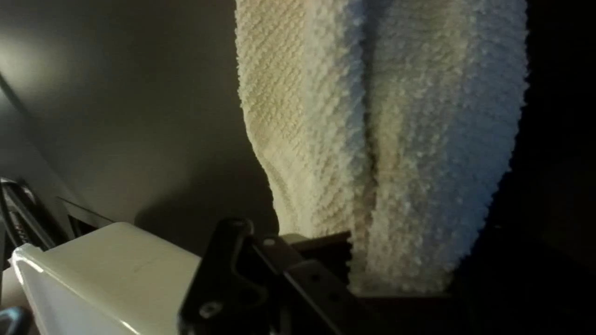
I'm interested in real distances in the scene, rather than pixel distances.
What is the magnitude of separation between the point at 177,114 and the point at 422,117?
0.669 ft

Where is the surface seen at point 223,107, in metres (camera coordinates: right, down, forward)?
(-0.051, -0.041, 0.229)

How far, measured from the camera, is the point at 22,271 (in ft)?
1.041

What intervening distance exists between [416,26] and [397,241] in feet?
0.219

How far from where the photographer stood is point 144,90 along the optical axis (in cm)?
26.5

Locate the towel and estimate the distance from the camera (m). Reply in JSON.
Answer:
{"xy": [372, 140], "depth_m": 0.111}

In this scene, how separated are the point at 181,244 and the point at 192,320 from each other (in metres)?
0.272

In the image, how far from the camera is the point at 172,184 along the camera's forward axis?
0.298 metres

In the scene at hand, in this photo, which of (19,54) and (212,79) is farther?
(19,54)

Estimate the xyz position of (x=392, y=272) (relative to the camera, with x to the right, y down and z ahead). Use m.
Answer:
(0.030, 0.033, 0.110)

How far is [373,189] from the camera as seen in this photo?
0.115m

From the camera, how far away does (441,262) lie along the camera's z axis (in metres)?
0.106

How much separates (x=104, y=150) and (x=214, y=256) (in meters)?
0.286

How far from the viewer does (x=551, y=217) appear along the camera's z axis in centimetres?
15.2

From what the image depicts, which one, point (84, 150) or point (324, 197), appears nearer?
point (324, 197)

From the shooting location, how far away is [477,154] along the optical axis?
10.2 centimetres

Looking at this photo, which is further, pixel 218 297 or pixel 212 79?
pixel 212 79

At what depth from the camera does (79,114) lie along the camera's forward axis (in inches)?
13.10
